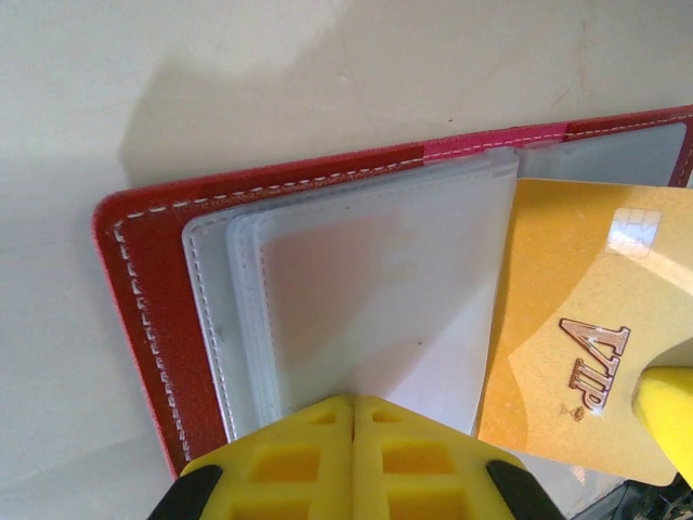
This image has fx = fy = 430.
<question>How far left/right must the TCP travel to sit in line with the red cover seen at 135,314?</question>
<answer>1.4in left to line up with the red cover seen at 135,314.</answer>
